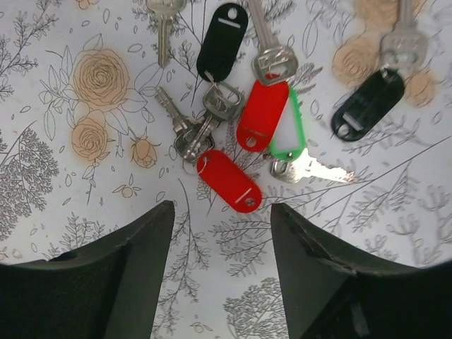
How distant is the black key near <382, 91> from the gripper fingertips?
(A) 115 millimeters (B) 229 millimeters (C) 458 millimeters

A

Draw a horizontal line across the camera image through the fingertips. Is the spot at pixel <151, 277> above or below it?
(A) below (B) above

A

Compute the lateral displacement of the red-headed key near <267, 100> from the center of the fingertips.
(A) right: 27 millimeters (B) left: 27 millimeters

A

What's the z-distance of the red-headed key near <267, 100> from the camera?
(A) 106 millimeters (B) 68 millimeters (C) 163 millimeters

C

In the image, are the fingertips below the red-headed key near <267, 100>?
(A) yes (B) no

A

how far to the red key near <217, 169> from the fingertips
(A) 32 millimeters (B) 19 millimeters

A

